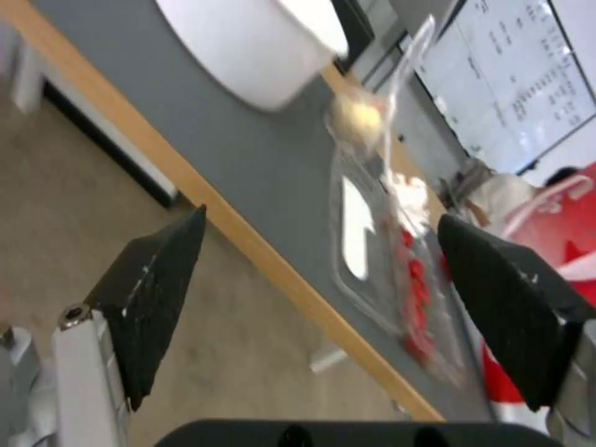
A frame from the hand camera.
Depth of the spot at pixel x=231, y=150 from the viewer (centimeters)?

26.7 centimeters or so.

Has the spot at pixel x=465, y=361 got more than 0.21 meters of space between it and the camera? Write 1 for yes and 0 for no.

1

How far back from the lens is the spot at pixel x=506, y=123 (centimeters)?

Its depth is about 329.9 centimeters.

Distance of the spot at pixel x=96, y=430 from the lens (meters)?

Looks like 0.056 meters.

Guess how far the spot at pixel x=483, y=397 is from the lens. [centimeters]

Roughly 46.0 centimeters from the viewpoint.

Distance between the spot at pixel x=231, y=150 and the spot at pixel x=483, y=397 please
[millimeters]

The distance is about 465 millimeters.

